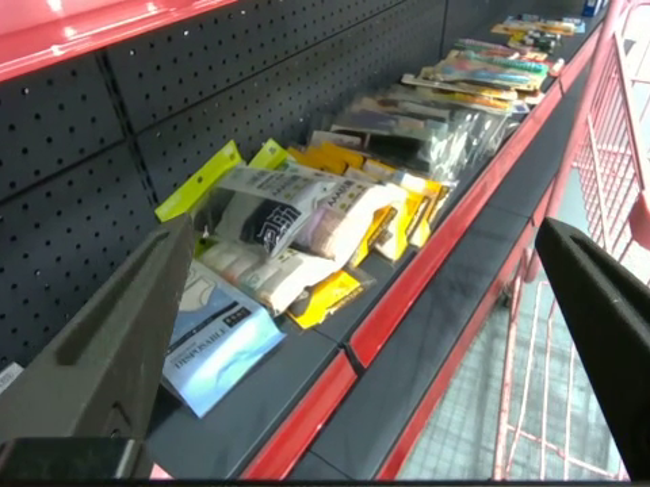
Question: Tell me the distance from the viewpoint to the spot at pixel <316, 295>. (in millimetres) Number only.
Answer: 527

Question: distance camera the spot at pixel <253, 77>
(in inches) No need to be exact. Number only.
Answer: 26

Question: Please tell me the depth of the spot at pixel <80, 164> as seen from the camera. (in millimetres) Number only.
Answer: 498

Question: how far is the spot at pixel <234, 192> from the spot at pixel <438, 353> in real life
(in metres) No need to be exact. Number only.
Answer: 0.54

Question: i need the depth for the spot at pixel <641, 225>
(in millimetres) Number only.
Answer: 315

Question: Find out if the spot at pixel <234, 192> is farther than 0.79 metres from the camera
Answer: no

